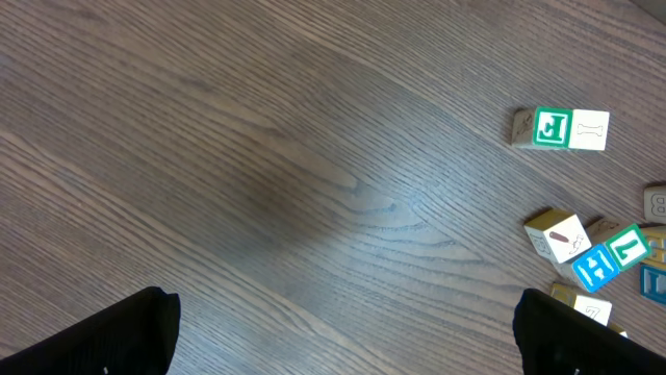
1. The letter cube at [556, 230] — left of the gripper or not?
No.
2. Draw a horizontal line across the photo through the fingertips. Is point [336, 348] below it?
Yes.
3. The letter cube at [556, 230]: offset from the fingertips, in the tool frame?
17.9 cm right, 7.7 cm down and 15.7 cm forward.
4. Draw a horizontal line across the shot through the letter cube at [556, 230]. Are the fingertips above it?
No.
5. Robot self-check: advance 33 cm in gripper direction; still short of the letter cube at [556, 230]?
No.
